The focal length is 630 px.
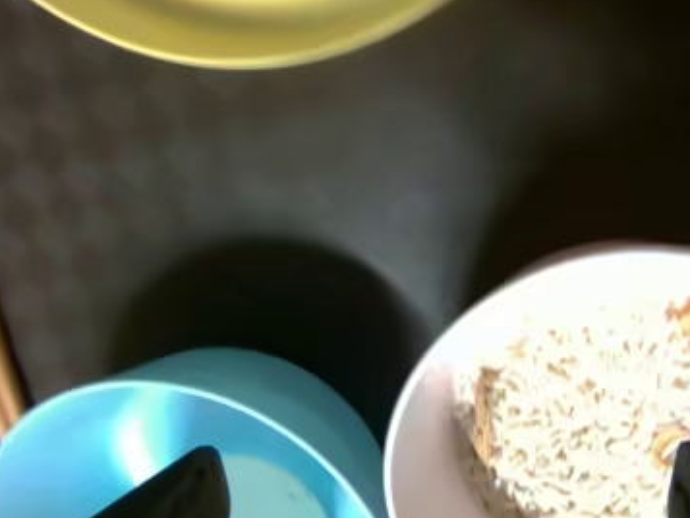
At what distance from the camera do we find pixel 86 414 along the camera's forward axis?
20.1 cm

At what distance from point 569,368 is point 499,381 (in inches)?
0.80

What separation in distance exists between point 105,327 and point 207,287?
4.1cm

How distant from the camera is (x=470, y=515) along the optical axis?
0.574ft

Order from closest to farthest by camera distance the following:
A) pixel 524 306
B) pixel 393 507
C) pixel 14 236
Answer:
pixel 393 507
pixel 524 306
pixel 14 236

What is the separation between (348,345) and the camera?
0.198 m

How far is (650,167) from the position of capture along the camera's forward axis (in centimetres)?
15.8

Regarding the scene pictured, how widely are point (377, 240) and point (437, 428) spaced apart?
0.185 feet

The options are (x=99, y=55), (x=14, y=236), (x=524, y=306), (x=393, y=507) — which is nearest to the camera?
(x=393, y=507)

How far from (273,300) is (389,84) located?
7.5 cm

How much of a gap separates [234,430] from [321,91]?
0.115 meters

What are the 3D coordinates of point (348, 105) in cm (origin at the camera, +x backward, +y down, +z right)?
(-17.7, -4.3, 0.2)

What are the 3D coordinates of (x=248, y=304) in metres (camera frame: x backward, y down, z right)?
(-0.203, 0.014, -0.029)

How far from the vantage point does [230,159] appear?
0.191 meters

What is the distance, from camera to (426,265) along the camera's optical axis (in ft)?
0.602

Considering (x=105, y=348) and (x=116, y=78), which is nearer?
(x=116, y=78)

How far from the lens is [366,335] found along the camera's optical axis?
195 mm

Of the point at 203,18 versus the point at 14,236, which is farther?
the point at 14,236

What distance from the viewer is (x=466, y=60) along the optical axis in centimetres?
16.4

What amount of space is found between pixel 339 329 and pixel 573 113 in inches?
3.71

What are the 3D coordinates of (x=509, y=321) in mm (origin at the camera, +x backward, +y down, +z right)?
(-173, 18, 47)

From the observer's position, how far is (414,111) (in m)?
0.172

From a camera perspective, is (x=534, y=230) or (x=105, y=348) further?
(x=105, y=348)
